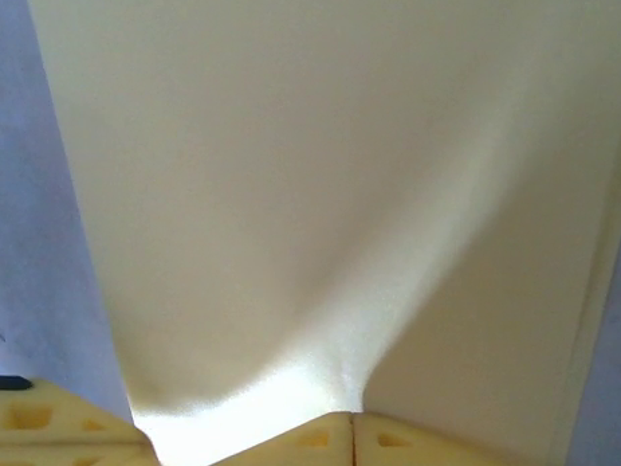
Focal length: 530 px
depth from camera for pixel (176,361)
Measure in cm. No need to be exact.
~12 centimetres
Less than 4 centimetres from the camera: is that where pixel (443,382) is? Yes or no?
no
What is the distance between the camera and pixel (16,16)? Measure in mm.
~124 millimetres
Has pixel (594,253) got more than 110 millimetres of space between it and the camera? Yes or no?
no
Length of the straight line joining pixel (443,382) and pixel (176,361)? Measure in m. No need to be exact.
~0.07 metres
